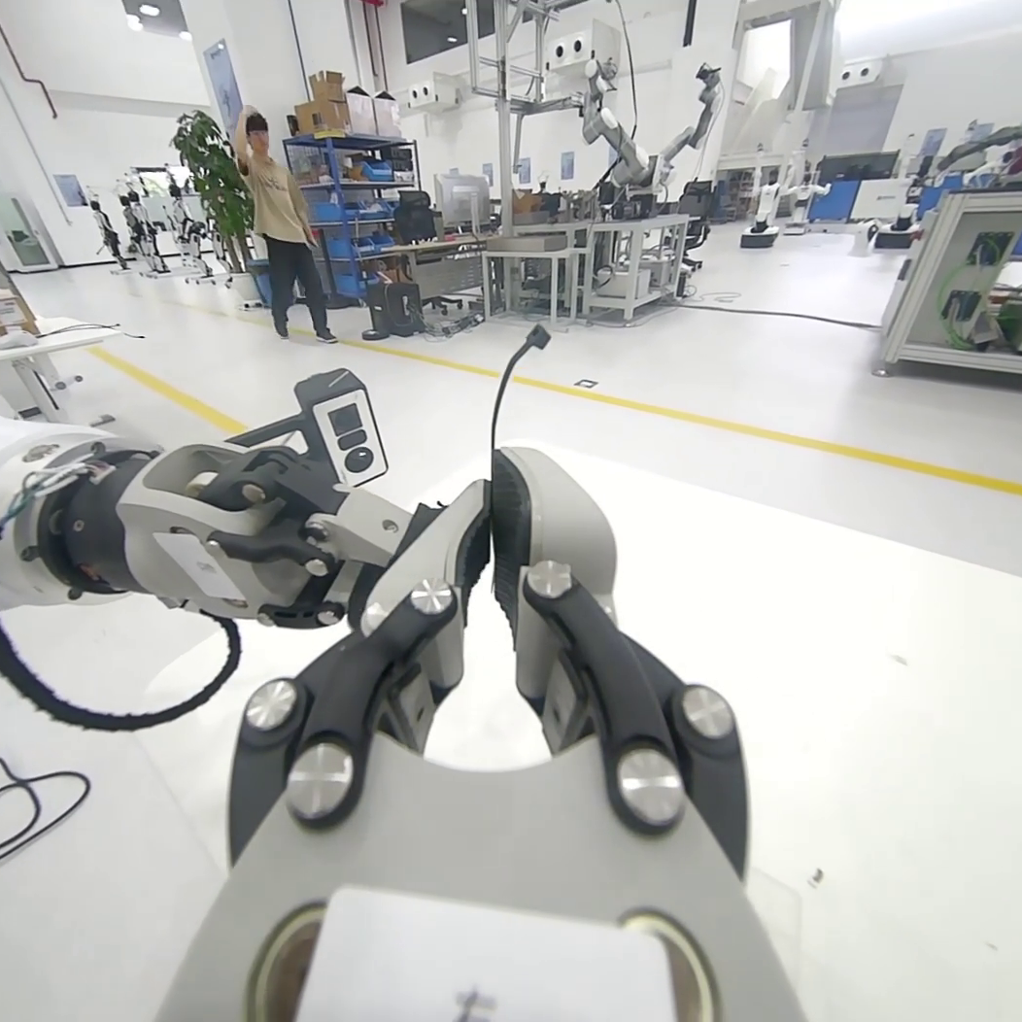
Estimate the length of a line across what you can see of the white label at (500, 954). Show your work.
True span ≈ 3.5 cm
Edge pixels: (315, 954), (664, 954)
Span in the image = 664 − 315 = 349 px
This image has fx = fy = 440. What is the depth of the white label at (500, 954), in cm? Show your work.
Depth = focal length × true span ÷ span in the image = 440 × 3.5 ÷ 349 = 4.4 cm
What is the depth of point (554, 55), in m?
3.565
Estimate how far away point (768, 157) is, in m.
5.081
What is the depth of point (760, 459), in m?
1.880
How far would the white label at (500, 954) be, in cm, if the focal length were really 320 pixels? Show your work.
Depth = focal length × true span ÷ span in the image = 320 × 3.5 ÷ 349 = 3.2 cm
